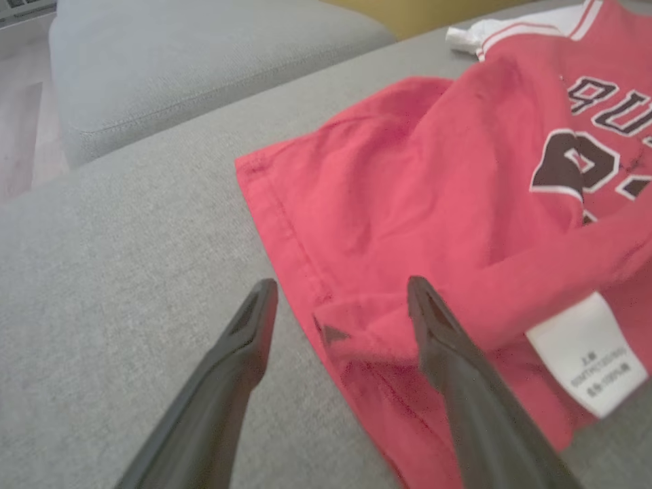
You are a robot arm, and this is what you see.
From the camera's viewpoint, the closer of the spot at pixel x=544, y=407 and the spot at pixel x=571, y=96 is the spot at pixel x=544, y=407.
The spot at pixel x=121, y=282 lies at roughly 17.1 cm from the camera.
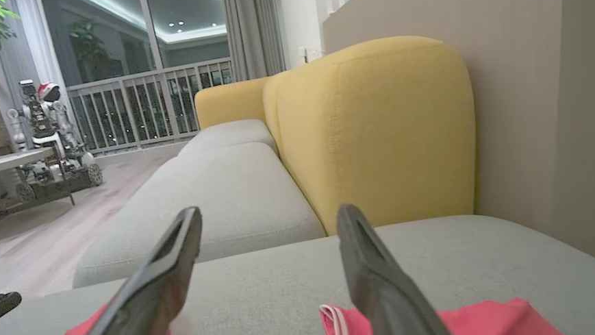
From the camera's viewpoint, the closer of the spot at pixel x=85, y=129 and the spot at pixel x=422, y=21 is the spot at pixel x=422, y=21.
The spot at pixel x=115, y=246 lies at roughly 71.5 cm from the camera.
